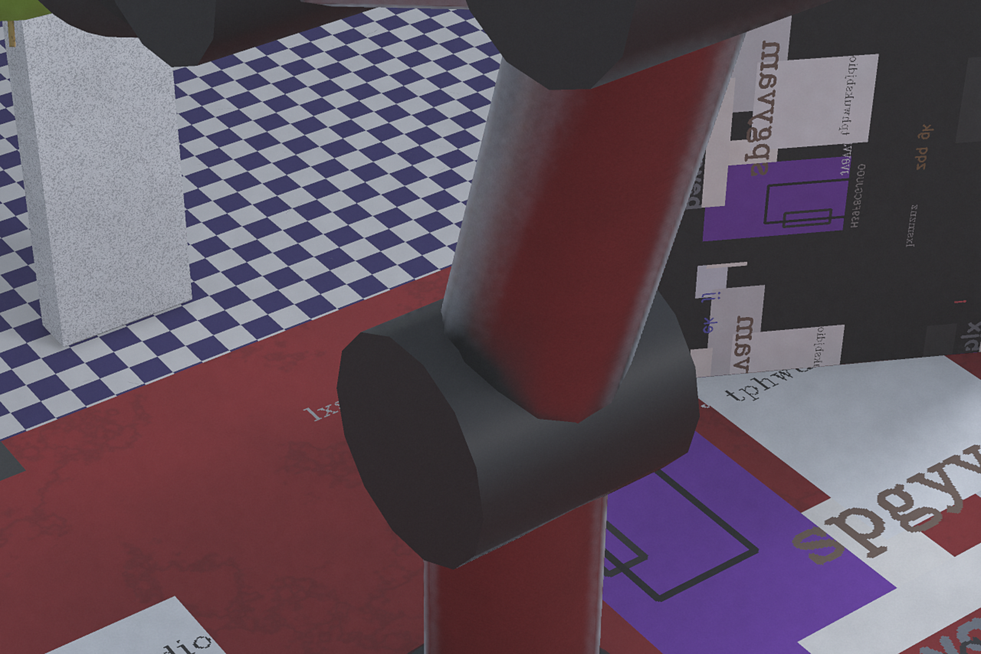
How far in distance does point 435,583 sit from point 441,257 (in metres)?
1.912

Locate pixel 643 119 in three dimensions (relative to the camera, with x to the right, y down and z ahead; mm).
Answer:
(37, -50, 524)

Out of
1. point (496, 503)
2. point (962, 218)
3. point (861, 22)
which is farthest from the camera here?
point (962, 218)

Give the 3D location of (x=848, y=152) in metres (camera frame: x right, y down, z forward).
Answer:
(0.144, -0.070, 0.878)

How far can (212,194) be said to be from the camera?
8.807 feet

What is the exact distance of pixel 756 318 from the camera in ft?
3.014

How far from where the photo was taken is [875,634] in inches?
31.67

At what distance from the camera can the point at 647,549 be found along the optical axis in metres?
0.842

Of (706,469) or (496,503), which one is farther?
(706,469)

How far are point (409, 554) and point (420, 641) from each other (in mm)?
48

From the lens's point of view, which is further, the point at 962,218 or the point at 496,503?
the point at 962,218

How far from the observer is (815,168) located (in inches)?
34.65

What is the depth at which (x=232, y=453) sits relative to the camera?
0.888 meters

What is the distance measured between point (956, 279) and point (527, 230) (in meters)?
0.410

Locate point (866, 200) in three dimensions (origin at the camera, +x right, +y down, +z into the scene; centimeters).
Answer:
(15.4, -5.2, 89.3)

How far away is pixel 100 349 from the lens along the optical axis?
2417 mm

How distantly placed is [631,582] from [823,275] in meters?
0.169

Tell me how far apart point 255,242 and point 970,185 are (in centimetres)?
176.6

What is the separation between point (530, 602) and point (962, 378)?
343 millimetres

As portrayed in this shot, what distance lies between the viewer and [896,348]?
0.940m

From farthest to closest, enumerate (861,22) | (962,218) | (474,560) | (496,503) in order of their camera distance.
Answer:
(962,218)
(861,22)
(474,560)
(496,503)

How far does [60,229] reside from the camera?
2.333 meters
